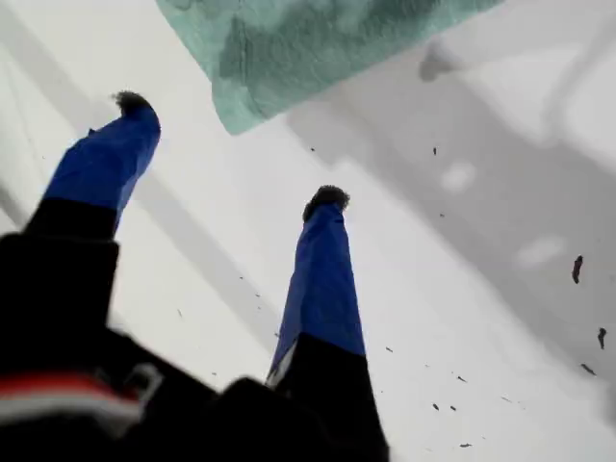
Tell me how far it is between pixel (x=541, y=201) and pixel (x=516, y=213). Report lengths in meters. 0.009 m
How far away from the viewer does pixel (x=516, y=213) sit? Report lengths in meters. 0.155 m
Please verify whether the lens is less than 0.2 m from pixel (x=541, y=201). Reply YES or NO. YES
